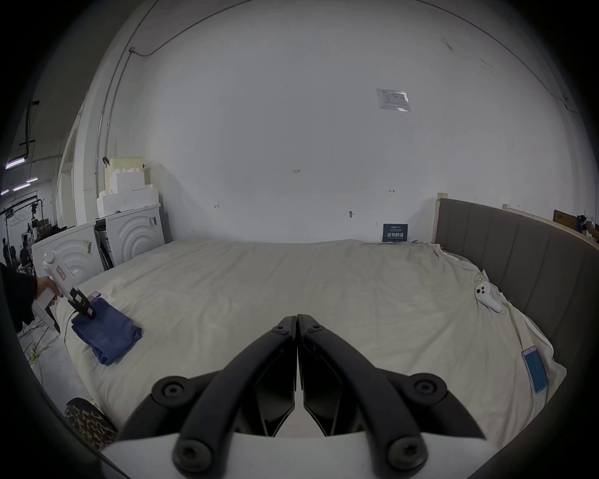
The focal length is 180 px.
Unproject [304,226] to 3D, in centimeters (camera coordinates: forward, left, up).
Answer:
(116.1, -3.1, 9.0)

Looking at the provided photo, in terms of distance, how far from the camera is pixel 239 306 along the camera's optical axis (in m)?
0.50

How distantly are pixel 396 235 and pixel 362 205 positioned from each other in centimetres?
30.8

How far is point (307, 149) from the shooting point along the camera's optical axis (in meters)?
1.02

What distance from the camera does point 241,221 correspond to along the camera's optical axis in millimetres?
1236

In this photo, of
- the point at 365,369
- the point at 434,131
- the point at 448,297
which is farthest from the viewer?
the point at 434,131

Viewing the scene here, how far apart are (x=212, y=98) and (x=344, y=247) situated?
4.878 feet

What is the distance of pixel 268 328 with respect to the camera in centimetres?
41.3

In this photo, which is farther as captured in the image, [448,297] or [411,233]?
[411,233]

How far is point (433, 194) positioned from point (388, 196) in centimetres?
33.7

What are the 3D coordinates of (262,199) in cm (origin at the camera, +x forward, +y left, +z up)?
(116.1, 25.1, 27.2)

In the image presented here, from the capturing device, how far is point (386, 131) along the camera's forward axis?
35.23 inches

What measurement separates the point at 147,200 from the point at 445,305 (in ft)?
6.43

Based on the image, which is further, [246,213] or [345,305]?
[246,213]

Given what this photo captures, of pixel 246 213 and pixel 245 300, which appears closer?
pixel 245 300

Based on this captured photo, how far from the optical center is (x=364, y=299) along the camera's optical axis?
0.51 meters

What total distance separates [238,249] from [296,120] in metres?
0.90

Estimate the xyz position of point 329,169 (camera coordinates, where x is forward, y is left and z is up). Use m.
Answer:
(1.035, -0.186, 0.435)

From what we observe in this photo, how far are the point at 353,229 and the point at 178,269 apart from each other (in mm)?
1039

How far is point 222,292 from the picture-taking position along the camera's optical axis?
0.57 meters

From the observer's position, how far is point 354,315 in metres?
0.44

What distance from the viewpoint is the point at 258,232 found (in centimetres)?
123.1

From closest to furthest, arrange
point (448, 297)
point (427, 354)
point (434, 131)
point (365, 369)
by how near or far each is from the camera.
point (365, 369), point (427, 354), point (448, 297), point (434, 131)
